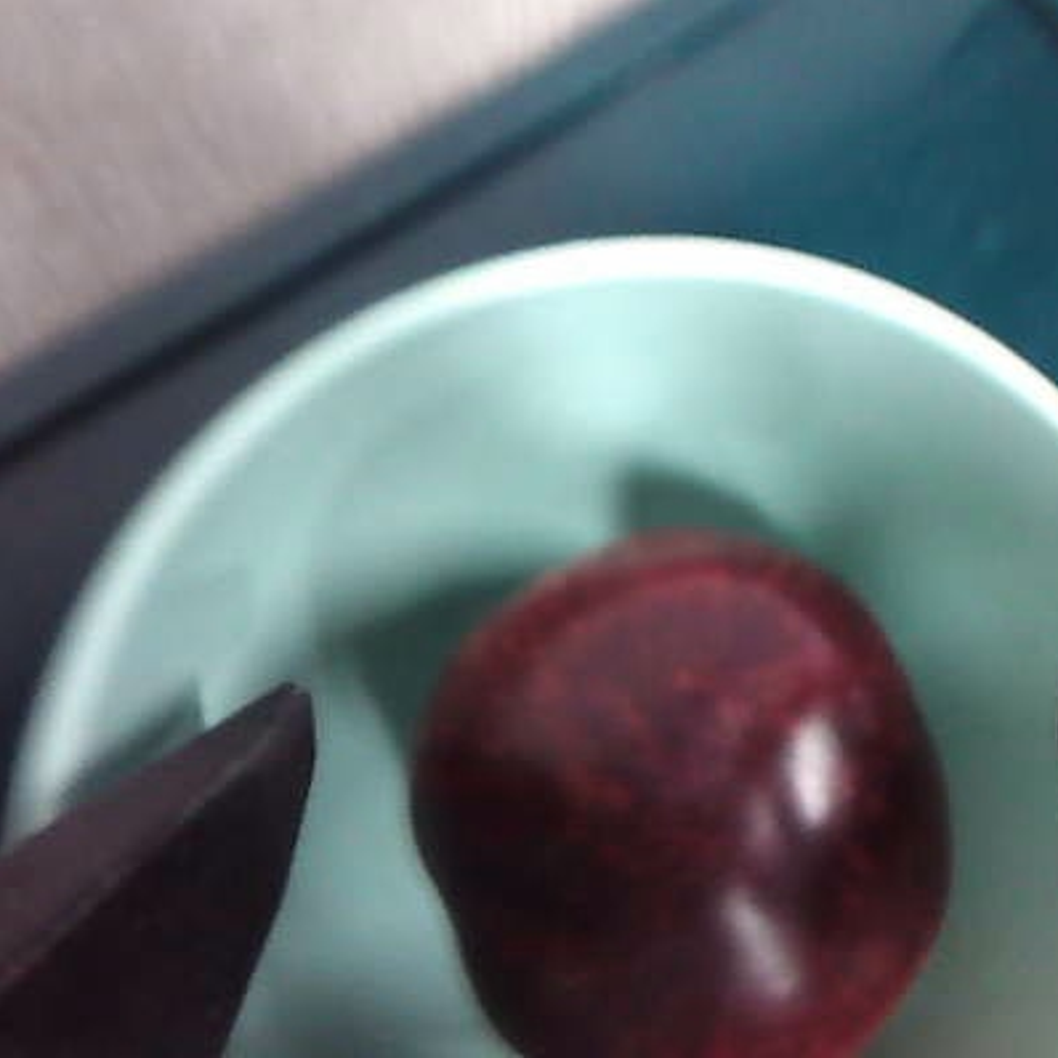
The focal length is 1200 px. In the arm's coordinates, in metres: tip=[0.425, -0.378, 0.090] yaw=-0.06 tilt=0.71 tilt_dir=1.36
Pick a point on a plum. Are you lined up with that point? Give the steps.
Plum: at (689, 796)
Going straight down, the gripper lands at: (702, 712)
Gap right in the picture ≈ -0.002 m
Gap up in the picture ≈ -0.008 m
Picture right, in the arm's axes = (cos(yaw), sin(yaw)) = (cos(-0.06), sin(-0.06)) = (0.998, -0.060)
Picture up, in the arm's axes = (-sin(yaw), cos(yaw)) = (0.060, 0.998)
Move = gap right · picture right + gap up · picture up = -0.002 · (0.998, -0.060) + (-0.008) · (0.060, 0.998) = (-0.002, -0.008) m
Target = tip + move = (0.425, -0.378) + (-0.002, -0.008) = (0.423, -0.386) m
Length of the move = √((-0.002)² + (-0.008)²) = 0.008 m
Lined up (within 0.02 m)? 0.008 < 0.02, so yes
